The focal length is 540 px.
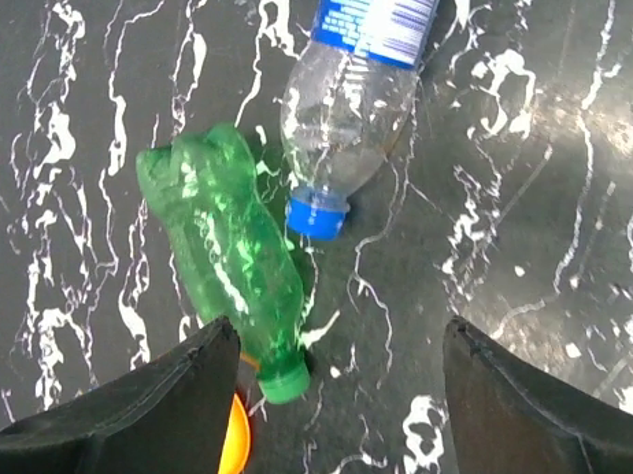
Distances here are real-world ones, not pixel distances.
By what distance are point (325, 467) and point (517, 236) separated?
0.624ft

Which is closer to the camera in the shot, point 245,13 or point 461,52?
point 461,52

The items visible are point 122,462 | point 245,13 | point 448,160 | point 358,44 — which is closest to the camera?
point 122,462

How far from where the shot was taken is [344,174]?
0.27m

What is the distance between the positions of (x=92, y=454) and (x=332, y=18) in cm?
21.7

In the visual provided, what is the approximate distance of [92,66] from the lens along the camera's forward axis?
1.218 ft

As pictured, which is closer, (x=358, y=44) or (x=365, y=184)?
(x=358, y=44)

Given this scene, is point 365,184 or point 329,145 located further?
point 365,184

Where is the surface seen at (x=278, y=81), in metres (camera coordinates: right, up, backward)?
(-0.021, 0.089, -0.315)

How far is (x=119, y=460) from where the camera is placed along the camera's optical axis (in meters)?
0.07

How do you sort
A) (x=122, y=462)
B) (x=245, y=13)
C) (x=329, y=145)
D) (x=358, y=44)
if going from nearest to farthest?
(x=122, y=462) → (x=358, y=44) → (x=329, y=145) → (x=245, y=13)

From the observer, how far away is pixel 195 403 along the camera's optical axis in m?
0.11

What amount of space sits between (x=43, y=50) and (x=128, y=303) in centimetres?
18.7

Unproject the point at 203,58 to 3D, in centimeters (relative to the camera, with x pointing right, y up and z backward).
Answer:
(-6.8, 10.8, -33.4)

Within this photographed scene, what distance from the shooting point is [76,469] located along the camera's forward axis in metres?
0.06

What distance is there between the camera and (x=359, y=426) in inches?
12.75

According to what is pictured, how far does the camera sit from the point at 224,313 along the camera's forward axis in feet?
0.95

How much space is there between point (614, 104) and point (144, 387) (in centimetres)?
24.2

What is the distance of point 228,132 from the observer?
286mm

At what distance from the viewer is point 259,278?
0.28m

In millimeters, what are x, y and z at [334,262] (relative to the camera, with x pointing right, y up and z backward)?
(11, -15, -316)

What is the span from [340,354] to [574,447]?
0.866ft

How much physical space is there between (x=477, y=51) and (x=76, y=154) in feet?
0.92
